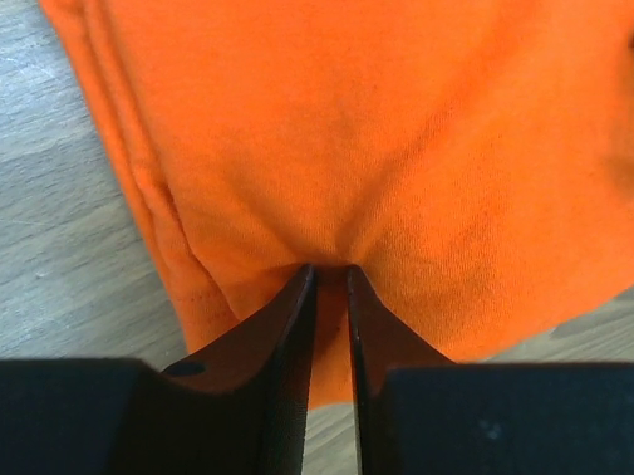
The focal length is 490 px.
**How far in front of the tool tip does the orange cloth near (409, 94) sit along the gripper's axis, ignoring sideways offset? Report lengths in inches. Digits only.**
1.2

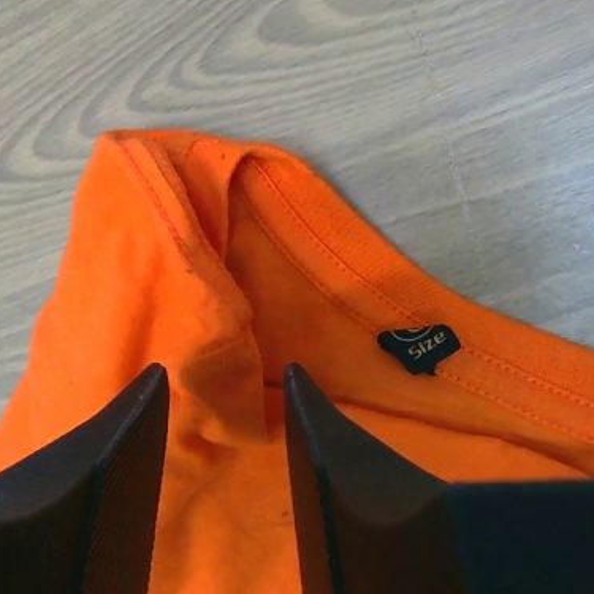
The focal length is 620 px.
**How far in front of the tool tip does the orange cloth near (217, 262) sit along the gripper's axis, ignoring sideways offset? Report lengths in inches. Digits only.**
1.3

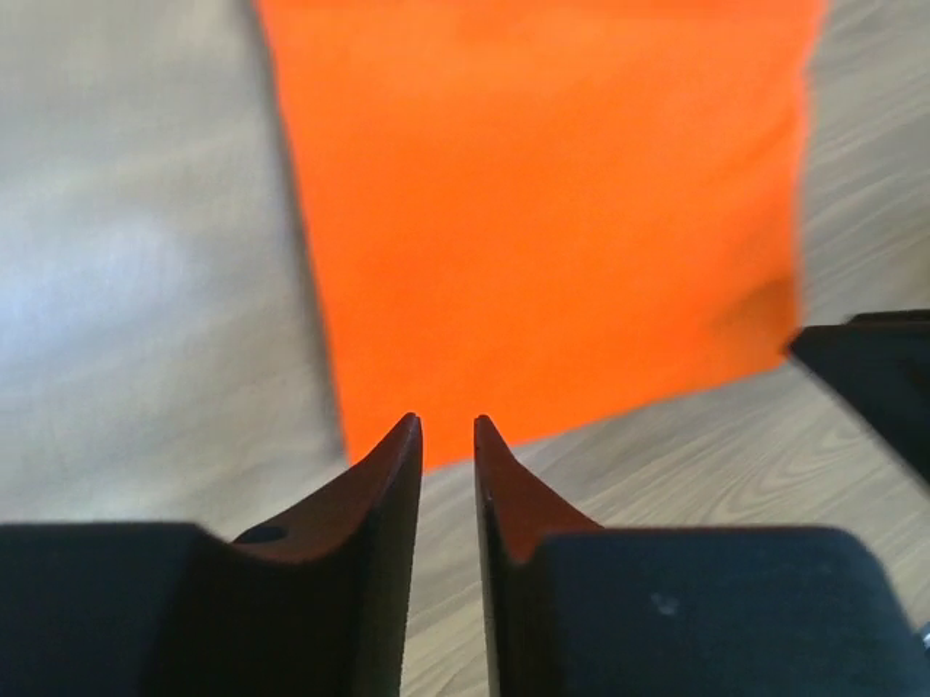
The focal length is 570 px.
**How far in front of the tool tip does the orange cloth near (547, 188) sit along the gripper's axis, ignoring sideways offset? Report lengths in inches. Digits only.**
4.7

